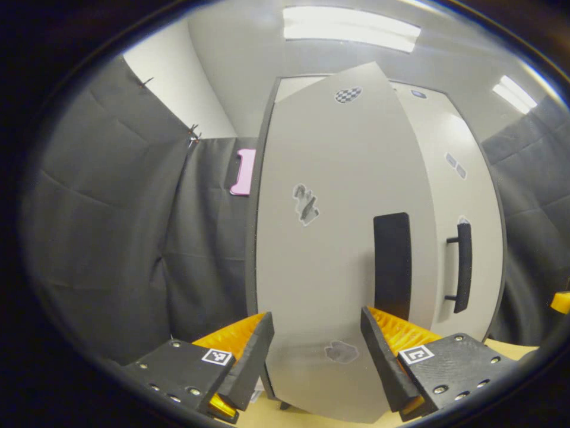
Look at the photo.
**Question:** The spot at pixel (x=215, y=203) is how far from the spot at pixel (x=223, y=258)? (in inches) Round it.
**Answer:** 5

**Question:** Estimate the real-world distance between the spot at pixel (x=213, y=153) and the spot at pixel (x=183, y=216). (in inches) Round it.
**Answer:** 7

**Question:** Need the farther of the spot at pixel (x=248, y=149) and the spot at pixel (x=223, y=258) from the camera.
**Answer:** spot at pixel (x=248, y=149)

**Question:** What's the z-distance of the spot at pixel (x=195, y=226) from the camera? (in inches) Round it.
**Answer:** 15

